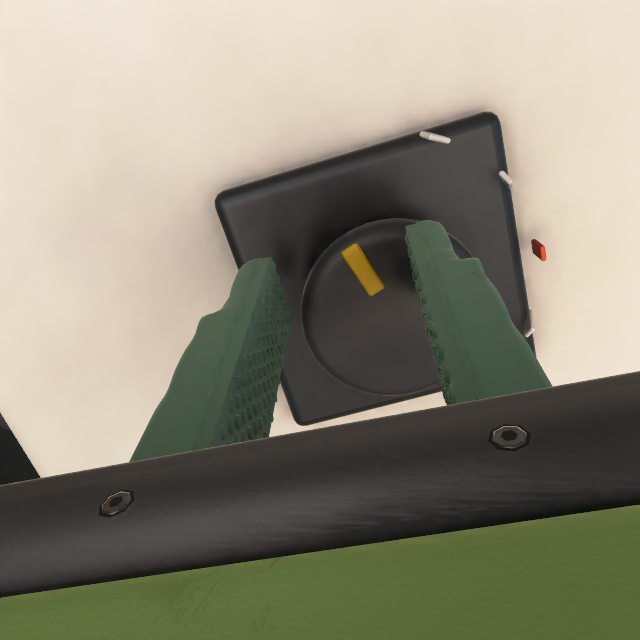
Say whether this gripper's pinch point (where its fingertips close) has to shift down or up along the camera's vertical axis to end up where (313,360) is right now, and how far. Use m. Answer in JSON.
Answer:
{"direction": "down", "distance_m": 0.031}

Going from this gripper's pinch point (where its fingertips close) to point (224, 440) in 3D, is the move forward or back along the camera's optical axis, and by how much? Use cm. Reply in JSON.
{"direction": "back", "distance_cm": 7.8}

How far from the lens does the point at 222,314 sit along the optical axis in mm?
148

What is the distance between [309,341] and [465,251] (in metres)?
0.06

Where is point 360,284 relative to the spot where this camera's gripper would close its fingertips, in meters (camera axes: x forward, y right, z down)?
(0.000, 0.005, 0.003)

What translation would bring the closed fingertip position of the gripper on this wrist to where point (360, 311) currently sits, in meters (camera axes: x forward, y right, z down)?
(0.004, 0.005, 0.012)

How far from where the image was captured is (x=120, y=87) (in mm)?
193

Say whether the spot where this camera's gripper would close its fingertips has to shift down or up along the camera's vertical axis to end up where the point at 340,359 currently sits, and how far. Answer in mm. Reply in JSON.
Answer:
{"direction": "down", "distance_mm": 28}

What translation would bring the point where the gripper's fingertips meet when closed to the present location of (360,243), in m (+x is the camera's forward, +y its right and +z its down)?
(-0.005, 0.005, -0.009)

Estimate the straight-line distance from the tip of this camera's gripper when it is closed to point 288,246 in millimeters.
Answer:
32

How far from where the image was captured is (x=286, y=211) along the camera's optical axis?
0.661ft

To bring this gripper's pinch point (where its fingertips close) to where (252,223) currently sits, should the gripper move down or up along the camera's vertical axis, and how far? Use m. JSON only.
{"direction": "up", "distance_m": 0.020}

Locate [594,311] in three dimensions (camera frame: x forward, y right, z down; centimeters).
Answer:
(23.0, 11.1, -0.3)

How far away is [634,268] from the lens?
8.77 inches

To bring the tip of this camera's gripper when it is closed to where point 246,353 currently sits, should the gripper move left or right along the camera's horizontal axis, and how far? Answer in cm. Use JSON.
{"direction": "left", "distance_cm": 2.6}

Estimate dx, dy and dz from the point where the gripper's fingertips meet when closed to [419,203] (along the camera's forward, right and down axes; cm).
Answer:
(1.6, 2.7, -2.6)

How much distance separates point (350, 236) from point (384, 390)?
0.06 meters

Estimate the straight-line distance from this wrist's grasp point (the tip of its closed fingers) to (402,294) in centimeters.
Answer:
2.0

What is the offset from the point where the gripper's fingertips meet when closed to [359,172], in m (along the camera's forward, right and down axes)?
(0.011, 0.005, -0.036)

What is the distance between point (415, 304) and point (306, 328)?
3.7 centimetres
